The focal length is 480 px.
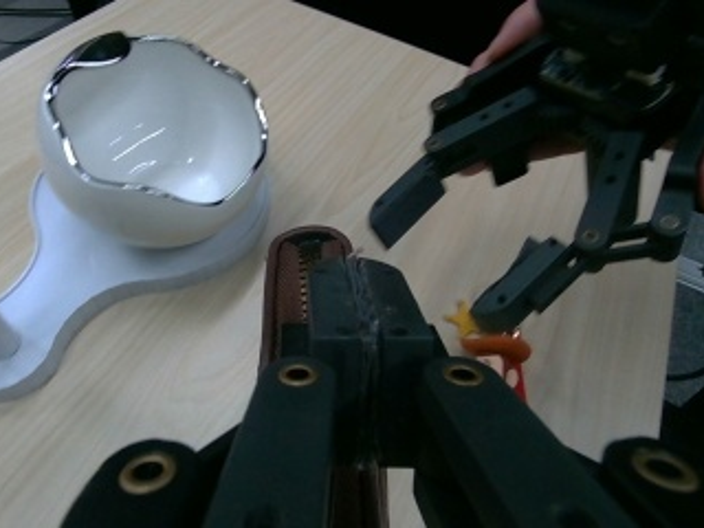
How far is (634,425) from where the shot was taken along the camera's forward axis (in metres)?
0.306

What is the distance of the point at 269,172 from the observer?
0.380 m

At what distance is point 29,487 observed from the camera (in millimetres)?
222

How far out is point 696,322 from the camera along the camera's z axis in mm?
1303

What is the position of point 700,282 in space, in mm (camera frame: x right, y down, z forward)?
(946, 51, 1378)

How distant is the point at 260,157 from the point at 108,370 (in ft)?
0.505

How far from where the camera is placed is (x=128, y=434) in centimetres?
24.6

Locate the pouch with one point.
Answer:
(289, 273)

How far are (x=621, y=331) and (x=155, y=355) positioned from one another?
31.3cm

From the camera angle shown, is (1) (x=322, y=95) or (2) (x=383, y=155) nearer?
(2) (x=383, y=155)

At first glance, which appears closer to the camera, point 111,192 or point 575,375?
point 111,192

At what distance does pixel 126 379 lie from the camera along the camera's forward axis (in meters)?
0.262

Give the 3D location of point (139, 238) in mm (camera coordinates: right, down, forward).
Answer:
(-119, -14, 258)

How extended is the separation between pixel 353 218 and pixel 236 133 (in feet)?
0.352

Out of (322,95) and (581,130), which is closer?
(581,130)

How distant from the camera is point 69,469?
0.231 metres

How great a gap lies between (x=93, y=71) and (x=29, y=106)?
17.6 cm

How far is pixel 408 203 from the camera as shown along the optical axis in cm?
21.3
